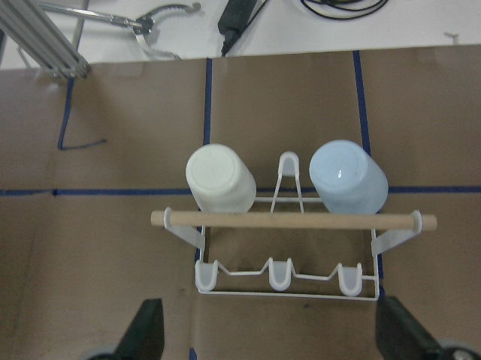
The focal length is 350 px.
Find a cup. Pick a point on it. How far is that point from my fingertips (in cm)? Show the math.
Where the fingertips would meet: at (267, 305), depth: about 16.0 cm
Cup: at (349, 181), depth: about 33.2 cm
Ahead = object depth - fingertip depth = 33.2 - 16.0 = 17.2 cm
Right of the fingertips: about 9.1 cm
Down from the fingertips: about -5.6 cm
Total distance = sqrt(ahead^2 + right^2 + down^2) = sqrt(17.2^2 + 9.1^2 + (-5.6)^2) = 20.2 cm
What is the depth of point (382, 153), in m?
0.498
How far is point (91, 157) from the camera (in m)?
0.549
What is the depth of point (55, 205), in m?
0.530
